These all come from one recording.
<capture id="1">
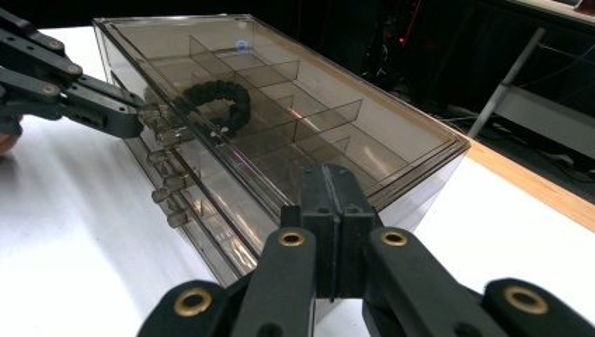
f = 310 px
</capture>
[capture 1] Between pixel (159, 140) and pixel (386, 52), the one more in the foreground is pixel (159, 140).
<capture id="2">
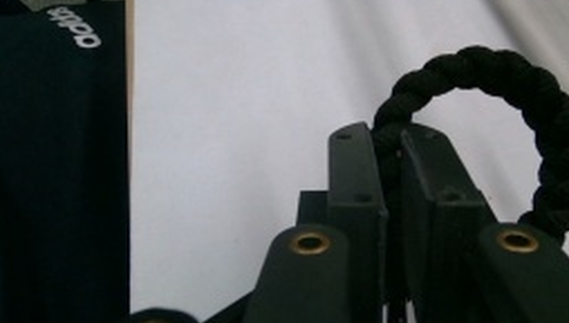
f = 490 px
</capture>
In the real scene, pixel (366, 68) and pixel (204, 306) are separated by 0.3 feet, point to point.
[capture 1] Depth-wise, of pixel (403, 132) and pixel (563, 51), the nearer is pixel (403, 132).
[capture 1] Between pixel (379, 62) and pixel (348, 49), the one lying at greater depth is pixel (379, 62).
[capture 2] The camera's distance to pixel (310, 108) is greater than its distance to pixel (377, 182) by 0.3 feet.
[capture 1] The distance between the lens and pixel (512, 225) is 0.9 feet.
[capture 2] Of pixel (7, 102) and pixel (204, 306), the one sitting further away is pixel (7, 102).
